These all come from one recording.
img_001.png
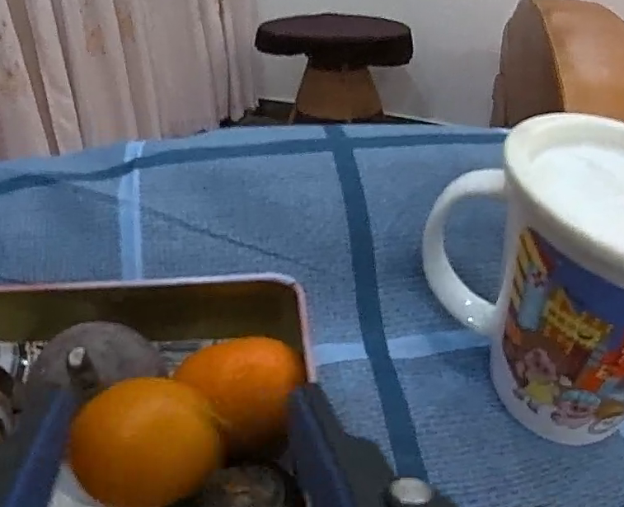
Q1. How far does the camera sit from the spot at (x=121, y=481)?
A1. 109 mm

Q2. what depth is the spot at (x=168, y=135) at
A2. 1939 mm

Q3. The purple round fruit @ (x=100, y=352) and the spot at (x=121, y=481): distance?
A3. 48 mm

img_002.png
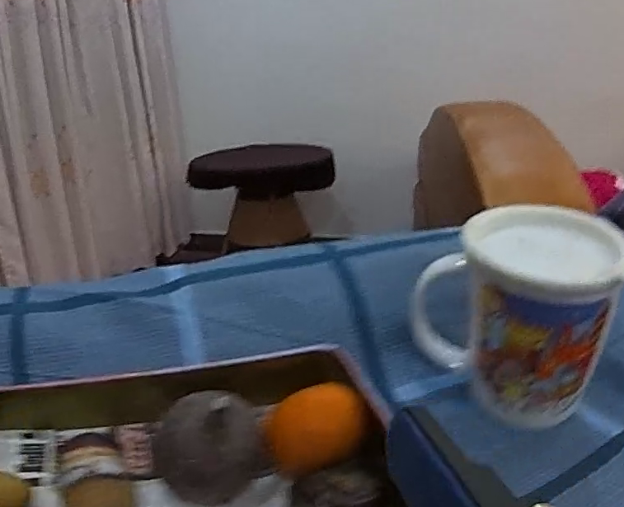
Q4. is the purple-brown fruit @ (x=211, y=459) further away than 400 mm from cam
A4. no

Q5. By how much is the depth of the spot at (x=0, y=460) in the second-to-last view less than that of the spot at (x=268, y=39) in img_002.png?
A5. 2245 mm

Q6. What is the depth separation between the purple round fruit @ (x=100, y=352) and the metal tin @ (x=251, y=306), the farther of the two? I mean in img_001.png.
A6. 43 mm

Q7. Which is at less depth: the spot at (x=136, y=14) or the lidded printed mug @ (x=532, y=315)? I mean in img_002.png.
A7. the lidded printed mug @ (x=532, y=315)

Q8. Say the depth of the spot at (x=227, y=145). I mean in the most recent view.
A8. 2545 mm

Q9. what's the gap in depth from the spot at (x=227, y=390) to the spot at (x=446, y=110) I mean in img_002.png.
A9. 1136 mm

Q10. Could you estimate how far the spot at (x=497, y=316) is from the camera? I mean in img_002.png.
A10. 239 mm

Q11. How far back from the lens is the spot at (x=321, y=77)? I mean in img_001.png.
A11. 1891 mm

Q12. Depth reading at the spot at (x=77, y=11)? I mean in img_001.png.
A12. 1308 mm

